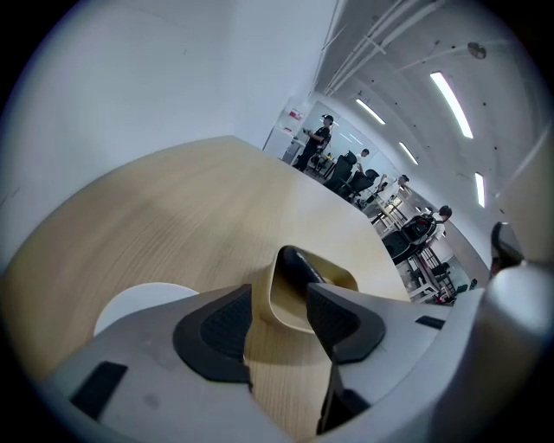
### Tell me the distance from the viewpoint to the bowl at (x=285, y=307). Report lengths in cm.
approx. 16.3 cm

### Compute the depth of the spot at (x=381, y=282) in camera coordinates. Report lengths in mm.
approx. 327 mm

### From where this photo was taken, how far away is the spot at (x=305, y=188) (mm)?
approx. 541 mm

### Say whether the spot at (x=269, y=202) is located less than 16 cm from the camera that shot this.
no

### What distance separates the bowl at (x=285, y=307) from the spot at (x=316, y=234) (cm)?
approx. 20.9 cm

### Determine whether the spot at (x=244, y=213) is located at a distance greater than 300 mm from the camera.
no

